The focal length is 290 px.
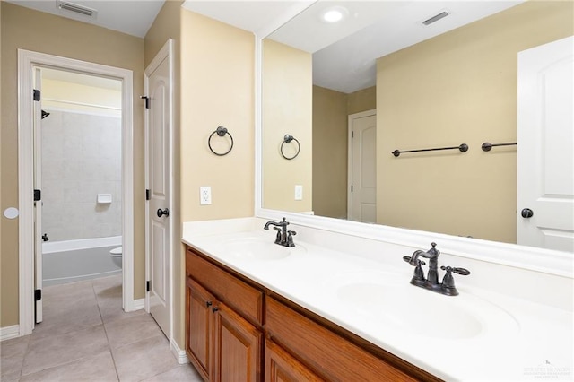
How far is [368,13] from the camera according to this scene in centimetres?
144

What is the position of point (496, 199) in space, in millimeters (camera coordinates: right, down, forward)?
(702, 29, 968)

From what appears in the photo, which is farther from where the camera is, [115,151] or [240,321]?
[115,151]

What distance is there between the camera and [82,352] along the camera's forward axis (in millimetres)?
1966

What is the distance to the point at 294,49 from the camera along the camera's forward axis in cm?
190

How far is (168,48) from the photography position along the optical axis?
1.93 meters

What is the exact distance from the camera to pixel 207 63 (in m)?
1.87

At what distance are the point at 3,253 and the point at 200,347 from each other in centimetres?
172

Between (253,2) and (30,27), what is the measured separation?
1.78 metres

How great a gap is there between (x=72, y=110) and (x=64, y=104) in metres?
0.11

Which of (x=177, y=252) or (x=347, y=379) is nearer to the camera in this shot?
(x=347, y=379)

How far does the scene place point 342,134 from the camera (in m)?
1.57

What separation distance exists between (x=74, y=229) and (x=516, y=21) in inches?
192

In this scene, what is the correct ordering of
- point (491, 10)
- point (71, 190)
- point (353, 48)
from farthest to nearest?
point (71, 190)
point (353, 48)
point (491, 10)

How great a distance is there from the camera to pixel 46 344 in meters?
2.05

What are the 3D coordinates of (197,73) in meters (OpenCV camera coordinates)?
(-0.57, -0.74, 1.83)

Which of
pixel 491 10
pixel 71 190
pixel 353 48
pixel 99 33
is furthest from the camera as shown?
pixel 71 190

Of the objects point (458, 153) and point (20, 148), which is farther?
point (20, 148)

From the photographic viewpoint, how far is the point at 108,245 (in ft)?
13.5

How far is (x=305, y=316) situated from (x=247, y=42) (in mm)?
1886

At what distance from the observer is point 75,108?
4004 mm

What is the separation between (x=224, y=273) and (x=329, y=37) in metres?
1.40

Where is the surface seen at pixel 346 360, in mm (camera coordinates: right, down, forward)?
(154, 437, 746)
